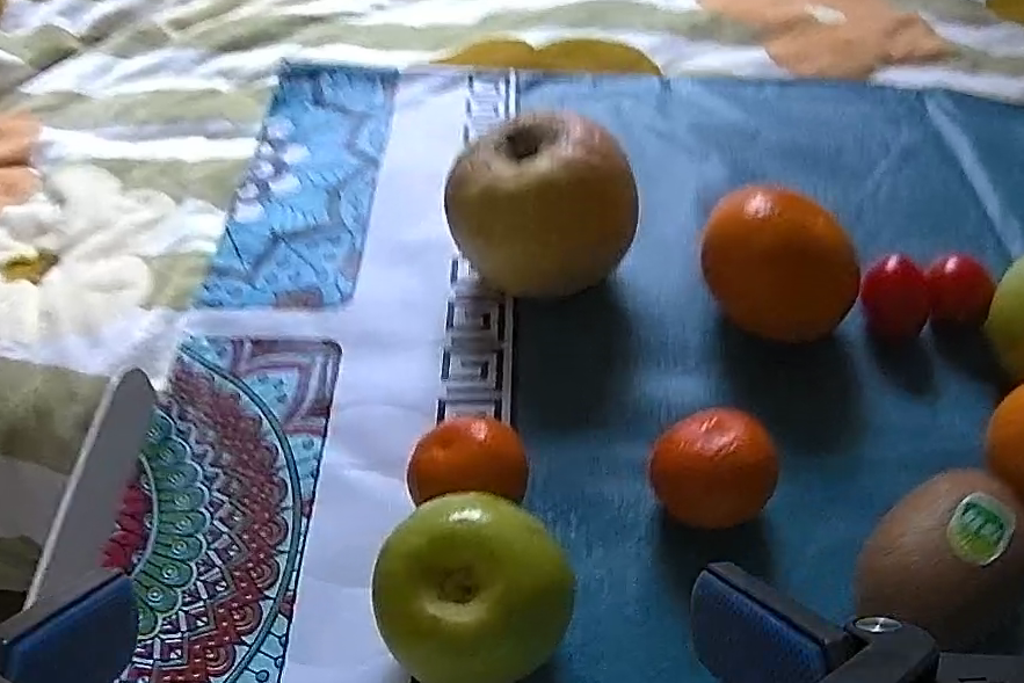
Suppose the image is rotated 180 degrees. Which of the green apple at pixel <472, 590> or the small mandarin at pixel <466, 462> would end up nearer the bottom edge?
The small mandarin
If a scanner read this picture from top to bottom, which of the small mandarin at pixel <466, 462> or the green apple at pixel <472, 590> would get scanned last?
The green apple
